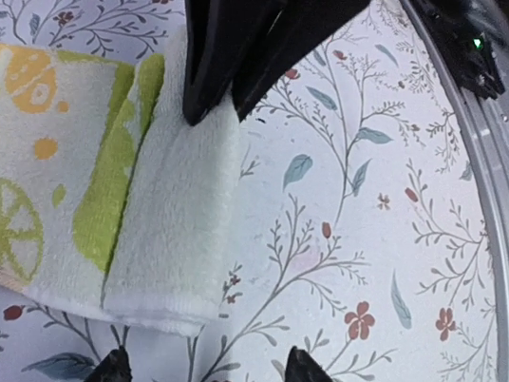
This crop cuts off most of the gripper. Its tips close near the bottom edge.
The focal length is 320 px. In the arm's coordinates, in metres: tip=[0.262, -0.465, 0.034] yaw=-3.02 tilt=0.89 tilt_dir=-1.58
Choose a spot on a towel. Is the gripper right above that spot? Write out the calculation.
Towel: at (65, 183)
Spot straight below the gripper: (197, 359)
Error right in the image ≈ -0.059 m
Error up in the image ≈ 0.069 m
Image right, in the arm's axes = (cos(yaw), sin(yaw)) = (cos(-3.02), sin(-3.02)) = (-0.993, -0.121)
Image up, in the arm's axes = (-sin(yaw), cos(yaw)) = (0.121, -0.993)
Move = error right × image right + error up × image up = -0.059 × (-0.993, -0.121) + 0.069 × (0.121, -0.993) = (0.067, -0.061) m
Goal = tip + move = (0.262, -0.465) + (0.067, -0.061) = (0.329, -0.526) m
Distance to move = √(0.067² + (-0.061)²) = 0.091 m
Lined up (within 0.02 m)? 0.091 ≥ 0.02, so no
